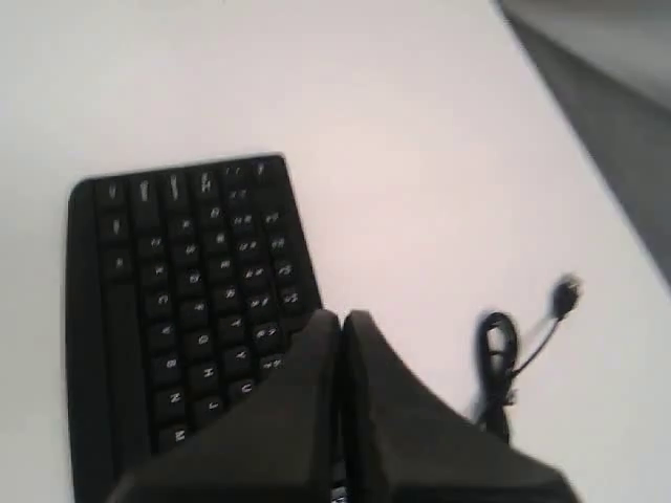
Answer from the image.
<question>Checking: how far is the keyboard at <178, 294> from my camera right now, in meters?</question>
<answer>0.310 meters</answer>
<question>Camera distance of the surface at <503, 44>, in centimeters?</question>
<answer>50.4 centimeters</answer>
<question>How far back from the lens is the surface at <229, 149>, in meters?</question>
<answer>0.385 meters</answer>
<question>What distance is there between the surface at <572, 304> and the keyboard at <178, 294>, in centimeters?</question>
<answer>27.9 centimeters</answer>
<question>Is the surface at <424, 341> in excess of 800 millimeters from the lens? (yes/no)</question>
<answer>no</answer>
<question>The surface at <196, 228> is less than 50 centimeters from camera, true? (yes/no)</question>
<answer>yes</answer>
